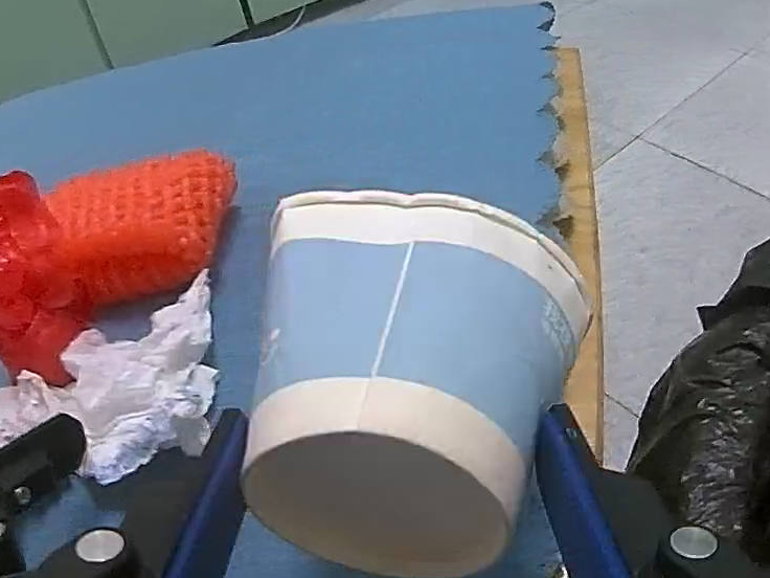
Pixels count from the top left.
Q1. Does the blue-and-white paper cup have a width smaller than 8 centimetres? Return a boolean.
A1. true

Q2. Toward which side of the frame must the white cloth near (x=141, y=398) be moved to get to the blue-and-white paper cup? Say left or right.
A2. right

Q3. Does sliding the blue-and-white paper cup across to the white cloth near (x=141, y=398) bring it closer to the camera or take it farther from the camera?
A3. farther

